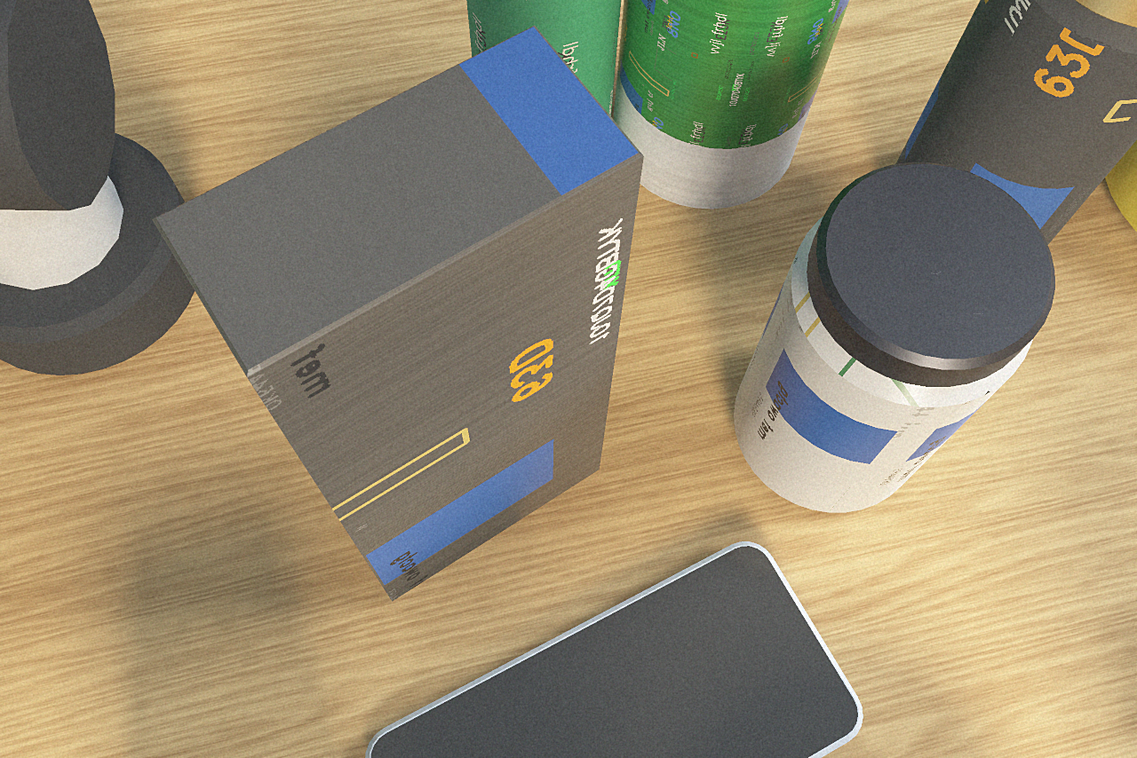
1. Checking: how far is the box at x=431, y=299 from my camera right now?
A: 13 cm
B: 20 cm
B
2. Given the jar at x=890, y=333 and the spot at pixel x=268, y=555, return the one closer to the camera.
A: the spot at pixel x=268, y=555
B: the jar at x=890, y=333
B
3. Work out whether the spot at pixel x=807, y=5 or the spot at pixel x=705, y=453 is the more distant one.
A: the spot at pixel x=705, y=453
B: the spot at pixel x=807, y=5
A
